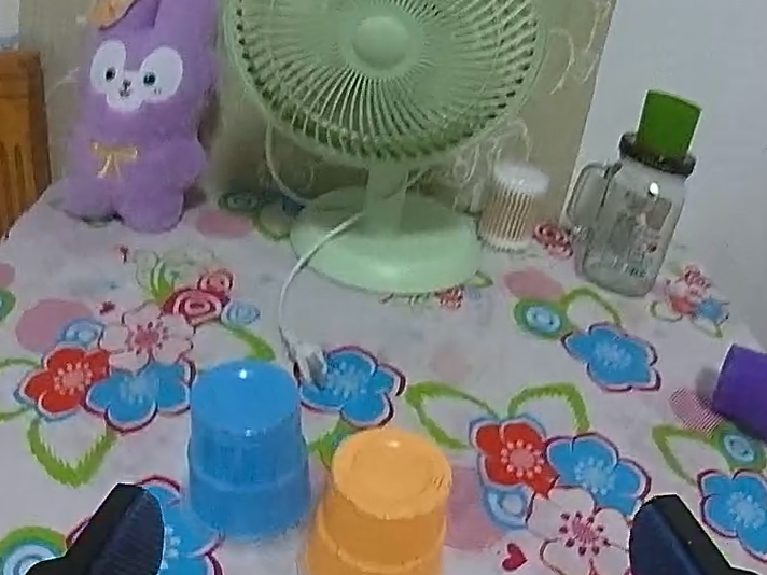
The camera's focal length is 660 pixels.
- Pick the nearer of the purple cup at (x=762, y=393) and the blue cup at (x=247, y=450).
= blue cup
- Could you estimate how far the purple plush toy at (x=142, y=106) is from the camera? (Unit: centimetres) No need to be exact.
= 53
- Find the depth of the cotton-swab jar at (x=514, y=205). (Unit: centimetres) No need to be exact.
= 62
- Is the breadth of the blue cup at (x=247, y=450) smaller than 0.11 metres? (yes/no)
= Yes
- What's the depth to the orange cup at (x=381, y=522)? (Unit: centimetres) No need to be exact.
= 27
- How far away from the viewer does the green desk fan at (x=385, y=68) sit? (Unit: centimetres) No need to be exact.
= 41
